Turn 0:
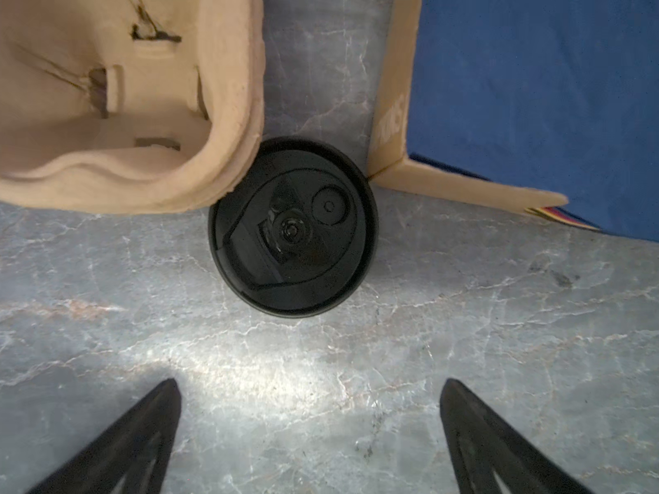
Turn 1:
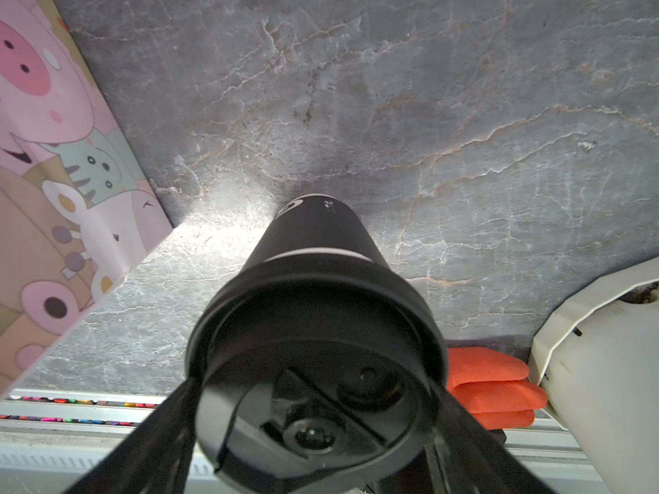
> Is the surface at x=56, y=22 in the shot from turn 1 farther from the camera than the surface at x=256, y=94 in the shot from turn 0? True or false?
True
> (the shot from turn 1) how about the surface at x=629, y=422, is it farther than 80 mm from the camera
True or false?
True
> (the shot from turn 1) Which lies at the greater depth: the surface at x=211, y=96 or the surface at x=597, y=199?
The surface at x=597, y=199
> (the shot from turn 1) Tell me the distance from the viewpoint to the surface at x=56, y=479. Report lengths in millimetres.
316 mm
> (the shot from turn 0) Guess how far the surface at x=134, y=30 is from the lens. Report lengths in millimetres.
115 mm
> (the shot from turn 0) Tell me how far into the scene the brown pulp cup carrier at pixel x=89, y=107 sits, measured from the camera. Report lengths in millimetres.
113 mm
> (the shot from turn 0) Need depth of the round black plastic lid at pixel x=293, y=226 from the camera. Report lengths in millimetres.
132 mm
